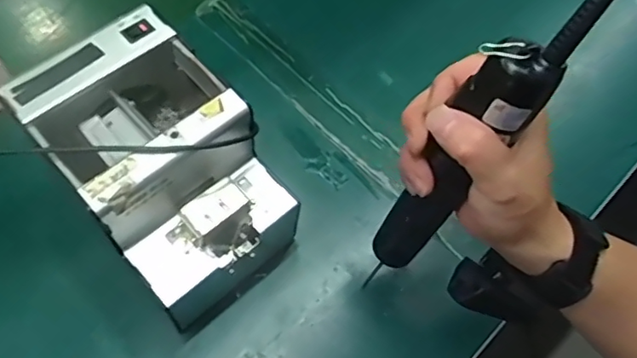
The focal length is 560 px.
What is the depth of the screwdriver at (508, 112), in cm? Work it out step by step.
Edges: (526, 41), (361, 287)
Real size parallel to the image plane ~ 18.9 cm
Size in pixels = sqrt((526 - 361)**2 + (287 - 41)**2) = 296 px
Depth = focal length * real size / size in pixels = 560 * 18.9 / 296 = 35.8 cm
